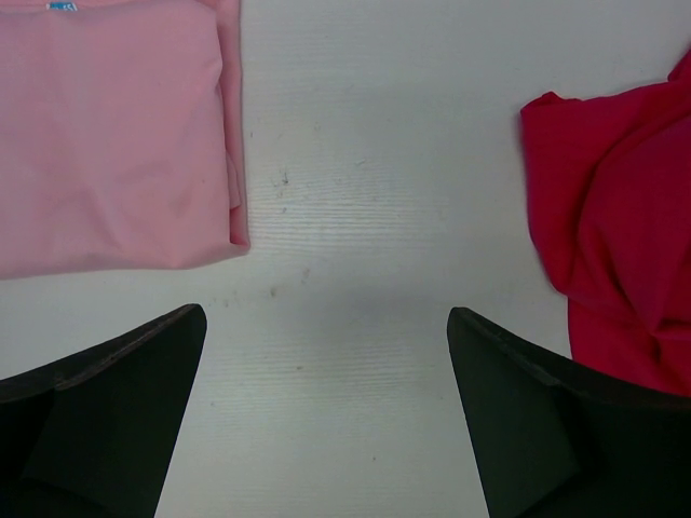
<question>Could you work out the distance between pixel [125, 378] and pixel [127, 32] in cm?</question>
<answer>roughly 29.0 centimeters</answer>
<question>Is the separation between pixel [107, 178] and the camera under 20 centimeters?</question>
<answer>no</answer>
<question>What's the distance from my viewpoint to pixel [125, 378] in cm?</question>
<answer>roughly 9.8 centimeters</answer>
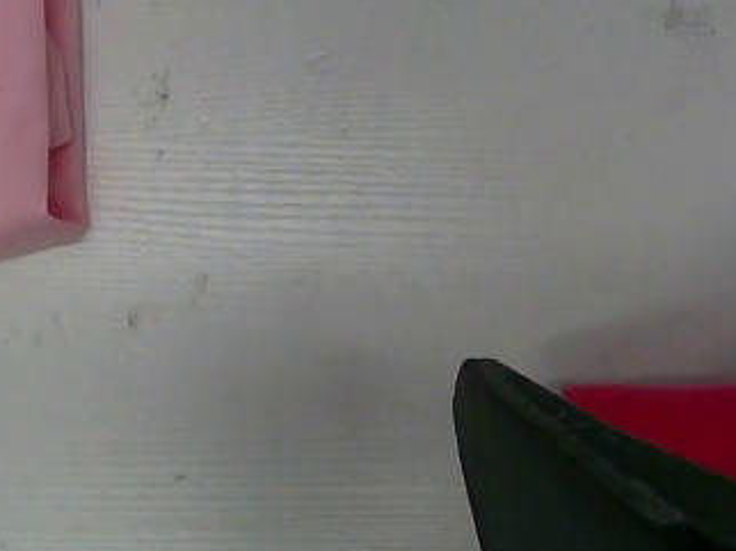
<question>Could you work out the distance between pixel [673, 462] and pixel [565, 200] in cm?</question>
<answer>roughly 25.0 centimeters</answer>
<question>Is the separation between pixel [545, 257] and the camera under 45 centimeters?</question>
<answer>yes</answer>
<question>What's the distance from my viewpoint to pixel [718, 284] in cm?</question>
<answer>roughly 34.5 centimeters</answer>
